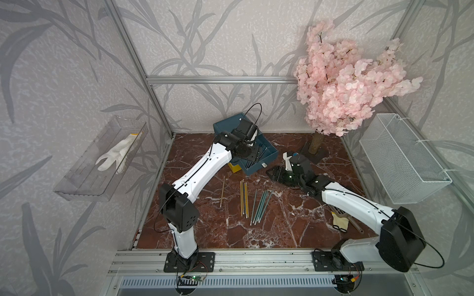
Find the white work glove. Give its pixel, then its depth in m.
(120, 154), 0.649 m
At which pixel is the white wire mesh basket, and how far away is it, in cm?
(407, 176), 62.9 cm
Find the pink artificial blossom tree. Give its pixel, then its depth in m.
(338, 89), 0.627 m
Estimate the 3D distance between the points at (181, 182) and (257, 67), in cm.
71.7
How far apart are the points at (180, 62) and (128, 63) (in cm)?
22.8
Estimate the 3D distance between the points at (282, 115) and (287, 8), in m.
0.569
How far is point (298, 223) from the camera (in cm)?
85.7
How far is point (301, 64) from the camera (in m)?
0.770
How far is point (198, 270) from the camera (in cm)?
72.6
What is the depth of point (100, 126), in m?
0.700
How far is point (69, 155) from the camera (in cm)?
57.4
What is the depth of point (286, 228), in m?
0.838
